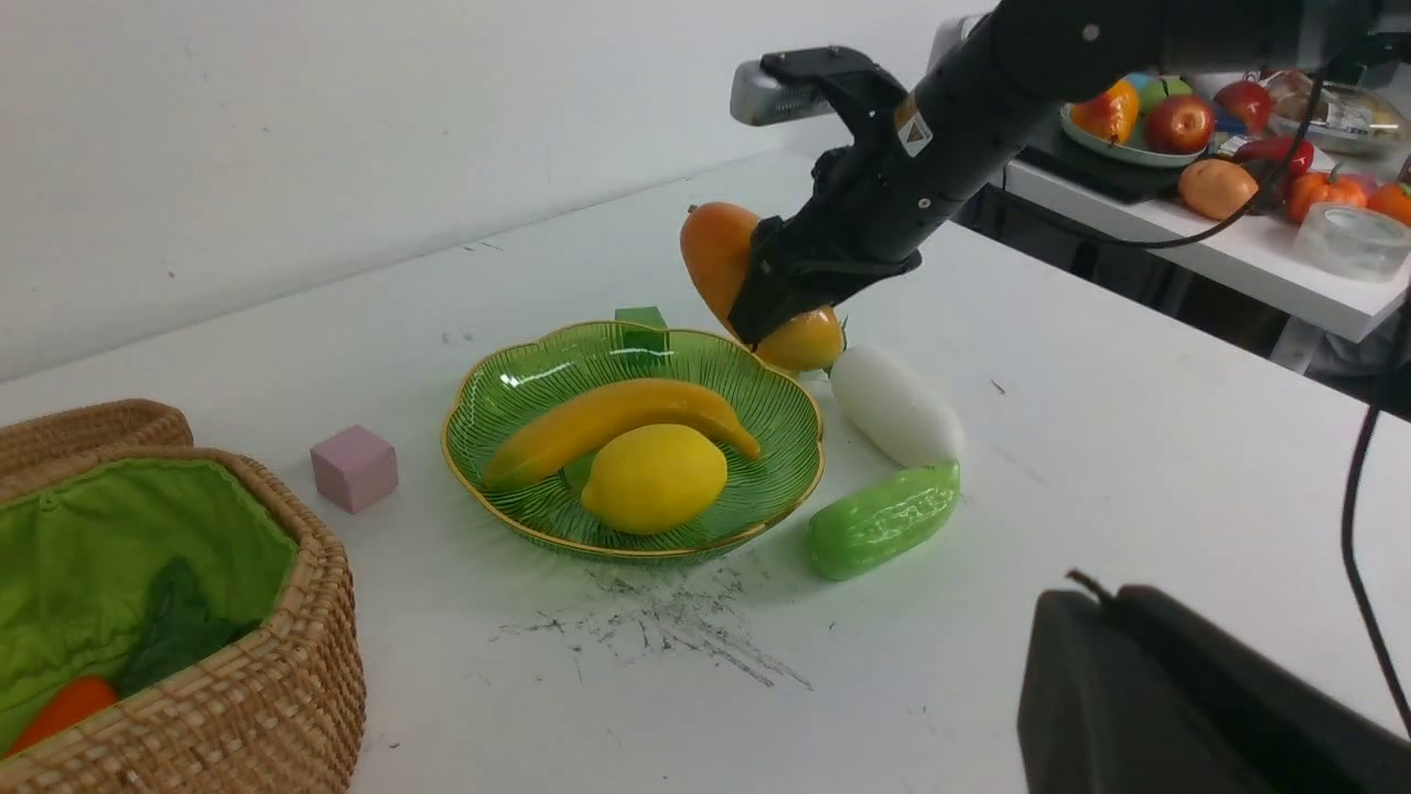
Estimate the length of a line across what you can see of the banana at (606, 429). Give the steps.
Actual size ≈ 15.7 cm
Edge pixels: (502, 443), (735, 414)
Size in pixels = √((735 − 502)² + (443 − 414)²) = 235 px
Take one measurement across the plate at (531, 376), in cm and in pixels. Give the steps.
Actual size ≈ 24.6 cm
Edge pixels: (445, 424), (822, 460)
Size in pixels = √((822 − 445)² + (460 − 424)²) = 379 px
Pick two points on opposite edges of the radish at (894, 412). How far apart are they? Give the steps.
Actual size ≈ 5.5 cm
Edge pixels: (871, 440), (923, 380)
Size in pixels = √((923 − 871)² + (440 − 380)²) = 79 px
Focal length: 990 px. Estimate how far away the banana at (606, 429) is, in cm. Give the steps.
Distance = focal length × actual size ÷ size in pixels = 990 × 15.7 ÷ 235 = 66.1 cm
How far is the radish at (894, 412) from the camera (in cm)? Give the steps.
Distance = focal length × actual size ÷ size in pixels = 990 × 5.5 ÷ 79 = 68.9 cm
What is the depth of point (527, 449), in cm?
63.2
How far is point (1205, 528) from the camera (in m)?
0.694
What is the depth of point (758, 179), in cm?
112.8
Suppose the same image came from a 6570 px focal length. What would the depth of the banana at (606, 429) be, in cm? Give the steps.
Distance = focal length × actual size ÷ size in pixels = 6570 × 15.7 ÷ 235 = 438.9 cm
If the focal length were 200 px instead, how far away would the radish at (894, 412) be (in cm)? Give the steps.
Distance = focal length × actual size ÷ size in pixels = 200 × 5.5 ÷ 79 = 13.9 cm
